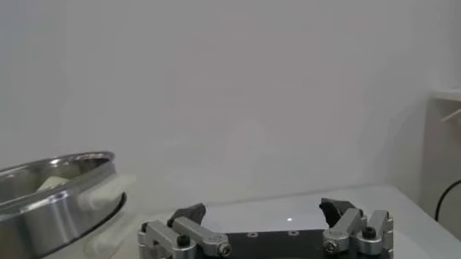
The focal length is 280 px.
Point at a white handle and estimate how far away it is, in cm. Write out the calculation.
Location: (107, 191)
Edge pixels: (80, 207), (135, 177)
Apparent span = sqrt((135 - 80)**2 + (207 - 177)**2) = 63 px
Physical span ~ 9.4 cm
Distance from the camera = focal length * physical span / apparent span = 280 * 9.4 / 63 = 41.8 cm
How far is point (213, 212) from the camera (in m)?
0.721
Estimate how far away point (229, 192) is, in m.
0.754
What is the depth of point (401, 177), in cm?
74.5
